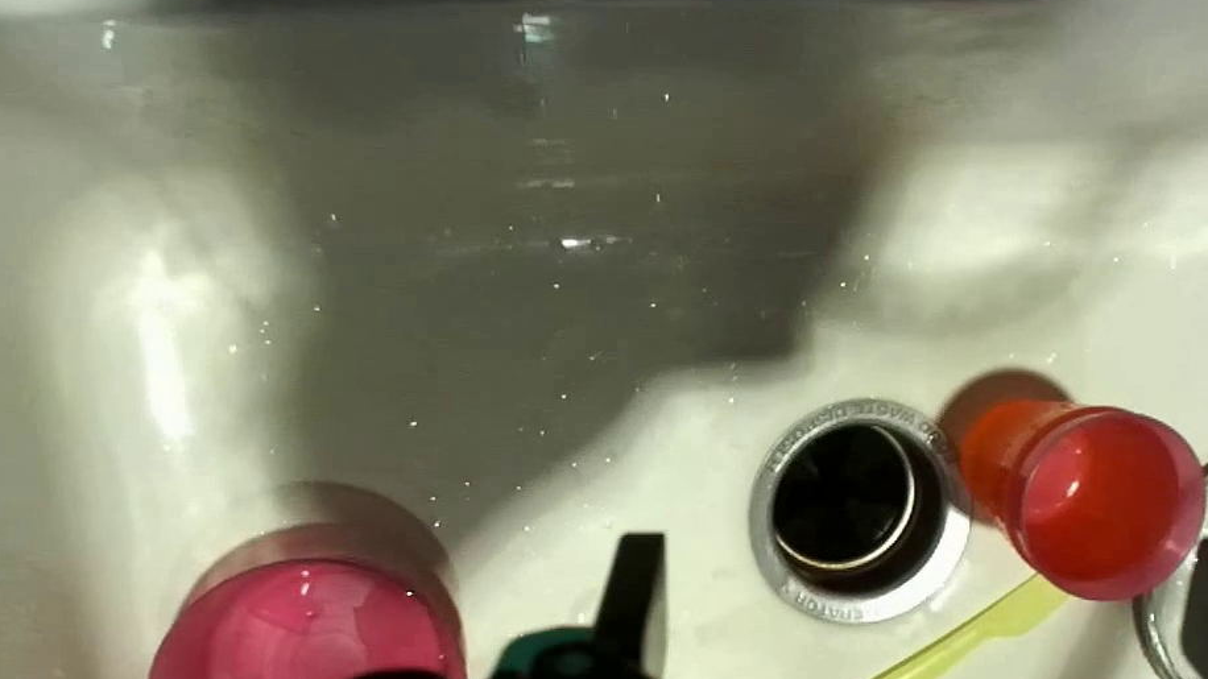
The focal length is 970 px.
[request] Which one is deeper in the image, the red cup at column 1082, row 473 or the drain at column 859, row 500?
[reply] the drain
[request] How broad is the drain at column 859, row 500? Round it.
[reply] around 11 centimetres
[request] Distance of the pink bowl at column 302, row 625 from the lens? Round it.
[reply] around 42 centimetres
